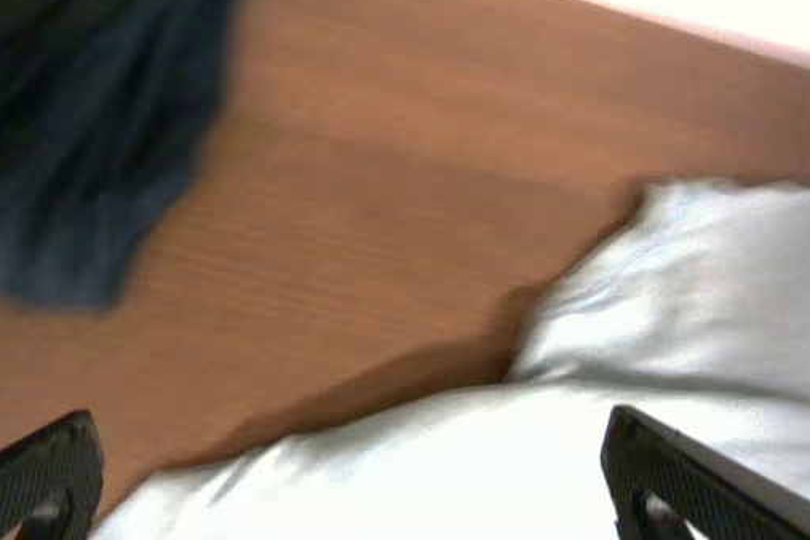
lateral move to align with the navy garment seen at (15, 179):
Left 14 centimeters
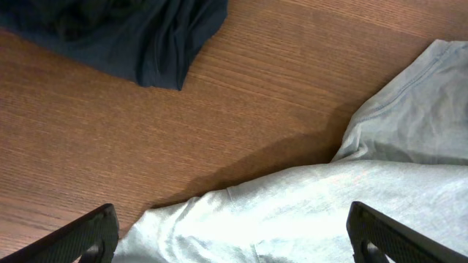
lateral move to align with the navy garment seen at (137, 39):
Left 8 centimeters
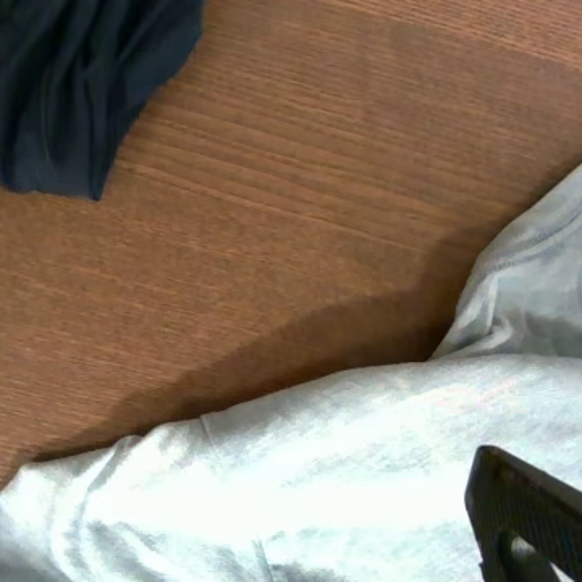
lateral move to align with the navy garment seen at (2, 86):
Left 8 centimeters
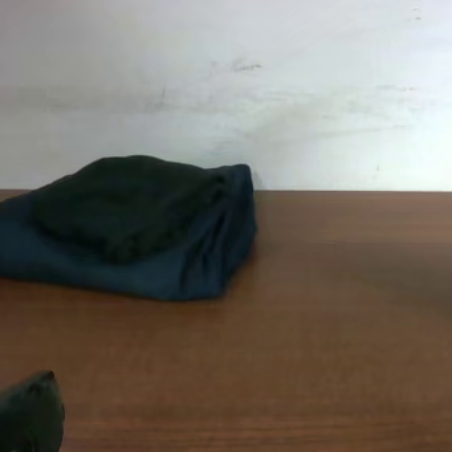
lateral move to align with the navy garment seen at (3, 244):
Left 26 centimeters
